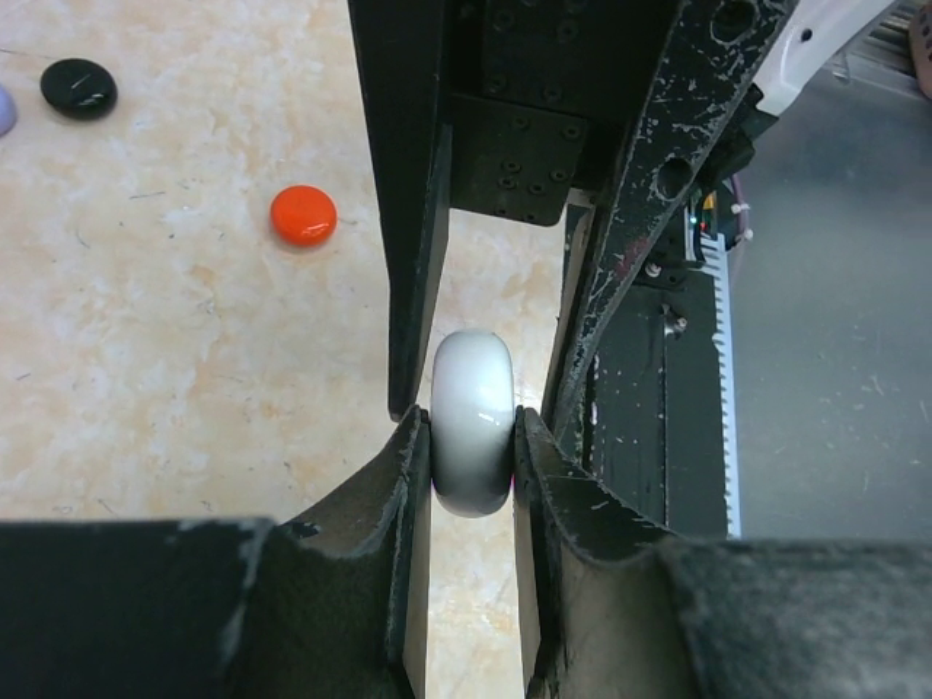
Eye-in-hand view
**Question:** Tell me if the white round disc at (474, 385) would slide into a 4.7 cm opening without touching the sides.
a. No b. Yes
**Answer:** b.

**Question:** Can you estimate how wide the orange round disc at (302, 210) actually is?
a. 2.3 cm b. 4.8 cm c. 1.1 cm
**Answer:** b.

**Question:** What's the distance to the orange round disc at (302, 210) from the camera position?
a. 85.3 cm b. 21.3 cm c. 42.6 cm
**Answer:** c.

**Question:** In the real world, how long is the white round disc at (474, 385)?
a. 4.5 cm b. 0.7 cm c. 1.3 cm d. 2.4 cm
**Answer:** a.

